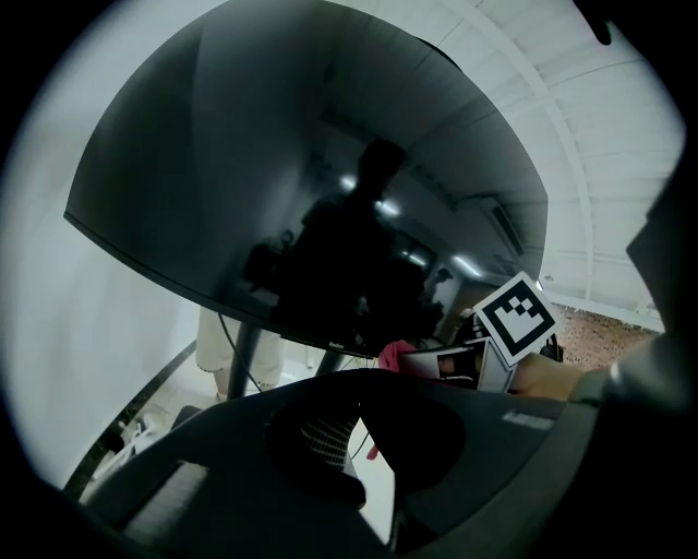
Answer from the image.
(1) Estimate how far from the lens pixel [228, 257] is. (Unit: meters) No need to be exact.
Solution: 0.15 meters
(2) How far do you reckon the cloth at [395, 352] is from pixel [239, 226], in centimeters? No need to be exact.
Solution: 24 centimeters
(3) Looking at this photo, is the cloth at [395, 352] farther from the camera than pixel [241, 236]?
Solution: yes
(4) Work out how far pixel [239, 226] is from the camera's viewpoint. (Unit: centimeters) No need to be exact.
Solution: 15 centimeters
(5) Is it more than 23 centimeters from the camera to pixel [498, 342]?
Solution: no
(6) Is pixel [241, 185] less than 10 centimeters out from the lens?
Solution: no
